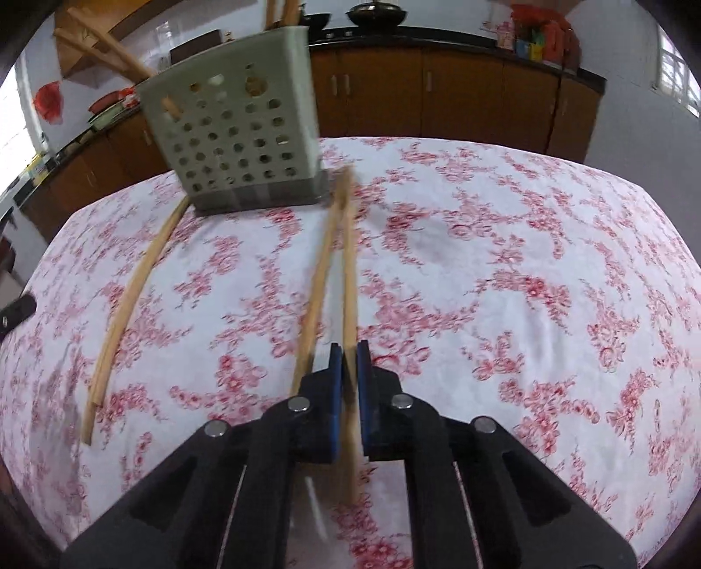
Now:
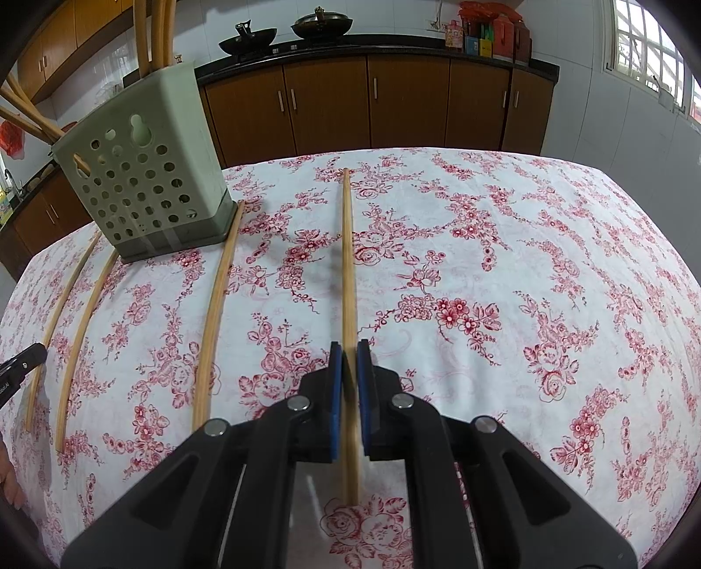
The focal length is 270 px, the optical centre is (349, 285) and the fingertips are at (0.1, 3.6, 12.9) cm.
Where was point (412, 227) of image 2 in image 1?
[496, 213]
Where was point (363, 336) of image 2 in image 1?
[468, 300]
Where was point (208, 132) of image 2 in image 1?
[312, 97]
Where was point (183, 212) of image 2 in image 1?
[281, 170]
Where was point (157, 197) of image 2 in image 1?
[257, 150]
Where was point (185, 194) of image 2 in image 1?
[288, 152]
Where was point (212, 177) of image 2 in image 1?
[313, 140]
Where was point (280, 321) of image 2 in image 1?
[392, 278]
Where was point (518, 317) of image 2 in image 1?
[583, 300]
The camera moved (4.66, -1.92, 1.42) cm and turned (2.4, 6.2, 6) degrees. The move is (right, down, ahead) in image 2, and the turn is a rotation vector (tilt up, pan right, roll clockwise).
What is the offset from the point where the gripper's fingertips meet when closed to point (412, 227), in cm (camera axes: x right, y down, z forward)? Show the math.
In image 1: (496, 213)
Lens distortion: too large to triangulate
Estimated depth ≈ 19.5 cm
Right of the camera ≈ 4.7 cm
Down from the camera ≈ -4.3 cm
From the fingertips = (right, down, depth) - fingertips = (4.7, -4.3, 19.5) - (0.1, 3.6, 12.9) = (4.6, -7.9, 6.6) cm
Between the fingers? no
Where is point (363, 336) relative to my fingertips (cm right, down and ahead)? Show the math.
In image 1: (468, 300)
Lens distortion: too large to triangulate
Estimated depth ≈ 13.9 cm
Right of the camera = (x - centre x) · depth / focal length = (363 - 349) · 13.9 / 270 = 0.7 cm
Down from the camera = (y - centre y) · depth / focal length = (336 - 285) · 13.9 / 270 = 2.6 cm
From the fingertips = (right, down, depth) - fingertips = (0.7, 2.6, 13.9) - (0.1, 3.6, 12.9) = (0.6, -1.0, 1.0) cm
Between the fingers? maybe
